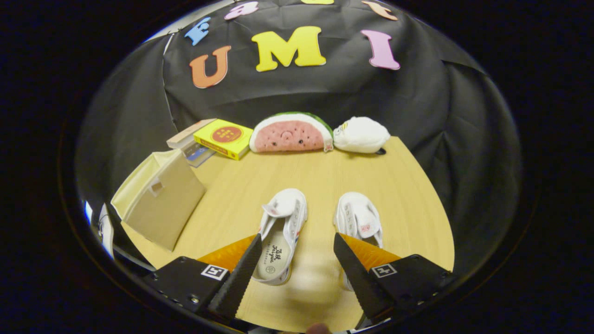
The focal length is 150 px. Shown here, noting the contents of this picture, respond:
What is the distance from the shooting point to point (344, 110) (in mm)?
693

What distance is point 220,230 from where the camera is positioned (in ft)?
0.917

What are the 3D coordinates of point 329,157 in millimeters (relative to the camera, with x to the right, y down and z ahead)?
(97, -45, 505)

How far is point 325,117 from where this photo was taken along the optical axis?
2.392 feet

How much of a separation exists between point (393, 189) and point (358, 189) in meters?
0.098

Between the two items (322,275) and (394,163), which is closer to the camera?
(322,275)

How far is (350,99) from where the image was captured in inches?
25.56

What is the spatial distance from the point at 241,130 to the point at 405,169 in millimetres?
666

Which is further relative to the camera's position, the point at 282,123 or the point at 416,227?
the point at 282,123

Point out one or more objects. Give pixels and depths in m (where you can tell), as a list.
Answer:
- beige storage box (160, 203)
- watermelon toy (290, 133): 0.486 m
- counter (301, 176): 0.433 m
- soft toy (362, 135): 0.444 m
- book (222, 138): 0.539 m

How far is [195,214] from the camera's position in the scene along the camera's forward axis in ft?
1.047

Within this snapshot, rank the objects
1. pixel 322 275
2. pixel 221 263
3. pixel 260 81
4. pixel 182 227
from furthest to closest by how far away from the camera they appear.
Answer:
pixel 260 81 > pixel 182 227 > pixel 322 275 > pixel 221 263

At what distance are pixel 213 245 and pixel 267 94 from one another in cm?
76.8

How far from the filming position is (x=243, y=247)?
0.107 metres

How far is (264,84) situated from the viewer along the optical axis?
2.089 feet

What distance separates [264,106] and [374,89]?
1.945ft

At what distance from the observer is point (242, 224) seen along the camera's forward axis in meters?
0.296

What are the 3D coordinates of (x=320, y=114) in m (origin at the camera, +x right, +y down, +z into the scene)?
(0.098, -0.324, 0.722)
